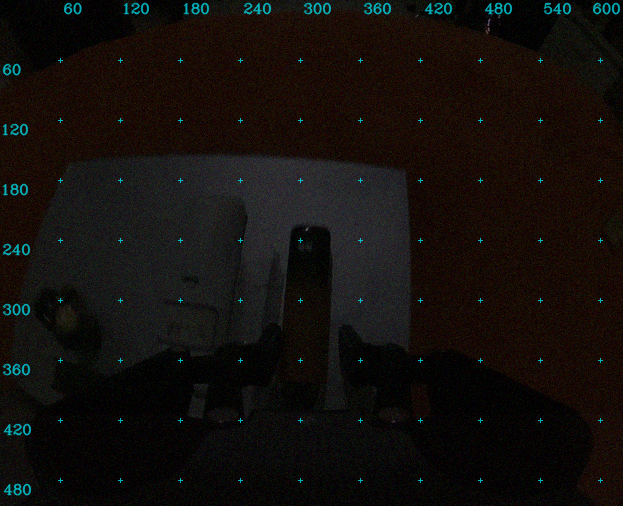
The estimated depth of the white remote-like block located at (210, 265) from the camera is 16.8 cm.
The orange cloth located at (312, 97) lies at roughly 27.0 cm from the camera.
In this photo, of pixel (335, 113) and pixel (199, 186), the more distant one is pixel (335, 113).
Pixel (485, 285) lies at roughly 21.5 cm from the camera.
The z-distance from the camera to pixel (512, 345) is 20.0 cm.
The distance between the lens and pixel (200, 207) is 17.7 cm.
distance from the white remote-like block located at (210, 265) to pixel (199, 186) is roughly 8.2 cm
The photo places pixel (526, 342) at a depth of 20.0 cm.
